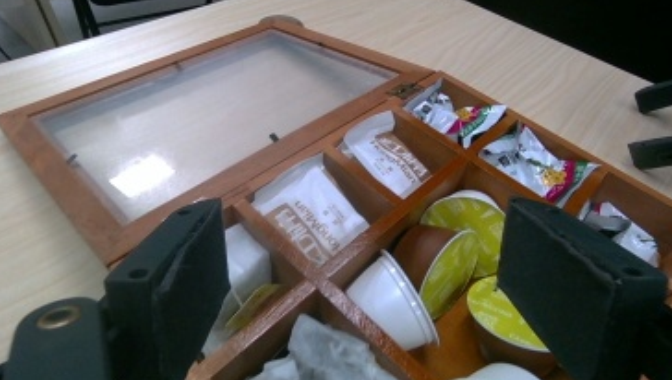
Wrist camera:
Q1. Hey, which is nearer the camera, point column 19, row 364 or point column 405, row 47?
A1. Point column 19, row 364 is closer to the camera.

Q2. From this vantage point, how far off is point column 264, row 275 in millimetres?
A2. That's 192 mm.

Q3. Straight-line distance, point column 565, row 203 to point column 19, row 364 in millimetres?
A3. It's about 252 mm.

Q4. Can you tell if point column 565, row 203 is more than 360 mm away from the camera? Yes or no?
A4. no

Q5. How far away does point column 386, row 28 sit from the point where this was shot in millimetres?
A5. Close to 456 mm.

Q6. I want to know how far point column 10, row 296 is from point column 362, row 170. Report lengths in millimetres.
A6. Approximately 202 mm.

